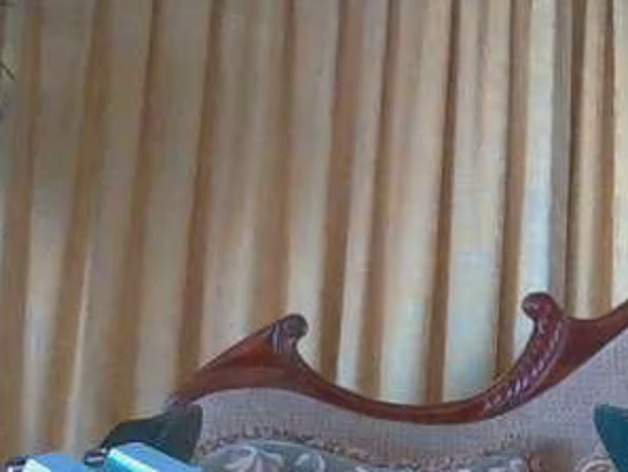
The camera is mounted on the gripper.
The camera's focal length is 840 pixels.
The range from the camera to point (64, 60) is 2.4 m.
A string stretched from point (531, 267) to point (246, 216) would measure 0.8 m.
In camera coordinates, point (244, 151) has a depth of 2.4 m.
The real-world distance between point (64, 60) and point (337, 379) is approximately 1.2 m.
Looking through the camera, point (337, 379) is about 2.4 m away.
From the lens, point (516, 269) is about 2.4 m away.
Taking depth into account, point (595, 104) and point (244, 151) are 1.1 m apart.
The distance from the camera to point (531, 267) is 2.4 m.
